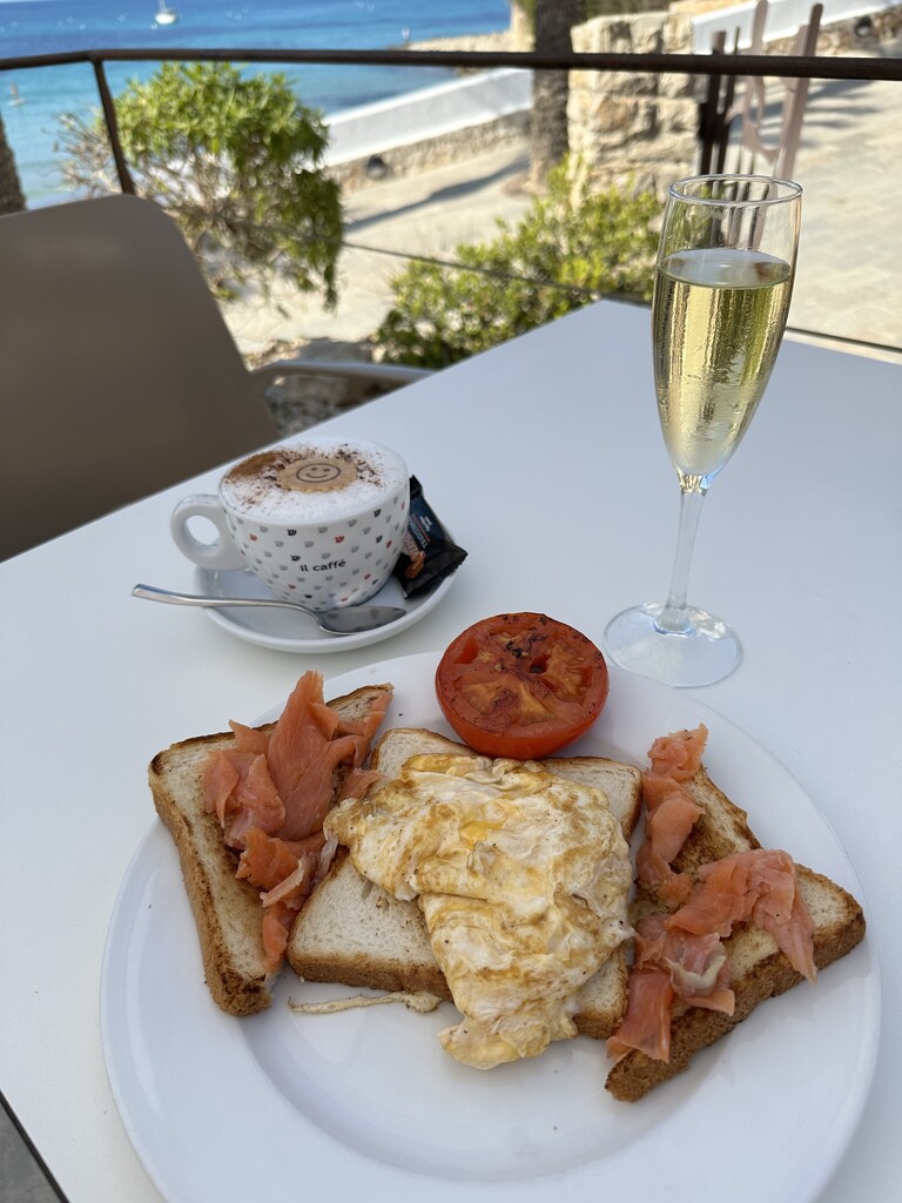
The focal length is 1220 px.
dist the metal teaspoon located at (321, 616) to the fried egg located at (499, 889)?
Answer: ~7.8 inches
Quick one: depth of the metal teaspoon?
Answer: ~21.3 inches
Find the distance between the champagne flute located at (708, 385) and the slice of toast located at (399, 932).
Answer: ~9.2 inches
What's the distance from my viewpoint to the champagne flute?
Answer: ~18.6 inches
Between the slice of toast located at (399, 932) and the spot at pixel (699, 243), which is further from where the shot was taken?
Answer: the spot at pixel (699, 243)
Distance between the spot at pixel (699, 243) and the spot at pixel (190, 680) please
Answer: ~10.9 inches
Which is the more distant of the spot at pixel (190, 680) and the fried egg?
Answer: the spot at pixel (190, 680)
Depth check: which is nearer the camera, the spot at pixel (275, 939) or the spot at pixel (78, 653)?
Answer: the spot at pixel (275, 939)
